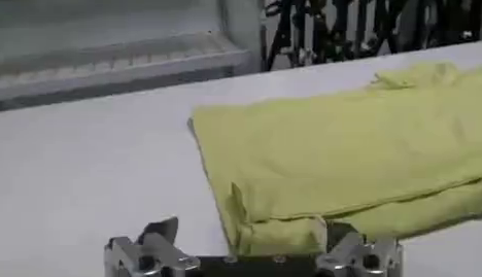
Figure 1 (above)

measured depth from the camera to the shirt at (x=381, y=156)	33.3 cm.
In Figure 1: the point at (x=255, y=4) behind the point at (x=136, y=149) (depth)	54.7 cm.
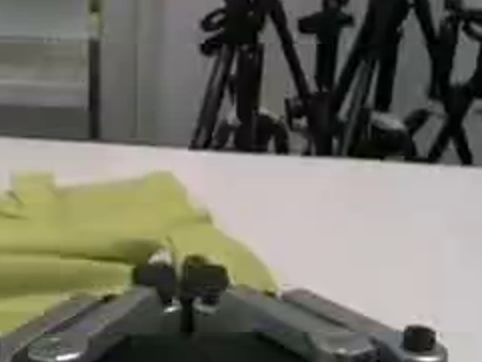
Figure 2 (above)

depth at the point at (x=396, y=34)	125.6 cm.
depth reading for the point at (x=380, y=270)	46.5 cm.
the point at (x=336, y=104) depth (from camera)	126.0 cm.
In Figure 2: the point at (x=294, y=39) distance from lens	144.7 cm.
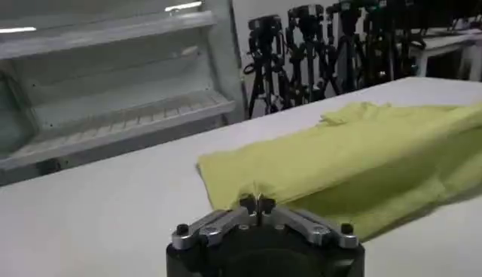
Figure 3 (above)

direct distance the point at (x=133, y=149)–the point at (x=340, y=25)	133.6 cm.
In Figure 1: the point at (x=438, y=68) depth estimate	55.4 cm.
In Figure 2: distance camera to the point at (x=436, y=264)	47.9 cm.
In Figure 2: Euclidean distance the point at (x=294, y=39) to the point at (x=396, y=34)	26.0 cm.
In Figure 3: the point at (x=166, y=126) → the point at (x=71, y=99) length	56.1 cm.
